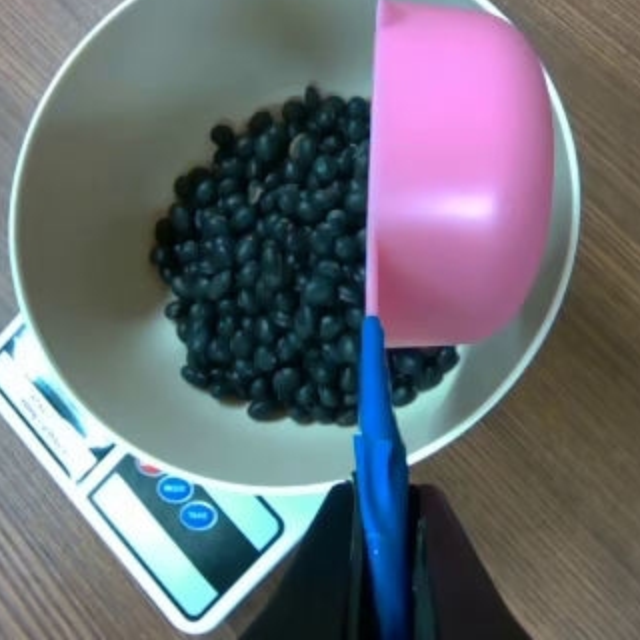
Of the pink scoop and the bowl, the shallower in depth is the pink scoop.
Measured along its longest side, the pink scoop is about 71 millimetres.
The real-world width of the pink scoop is close to 37 millimetres.
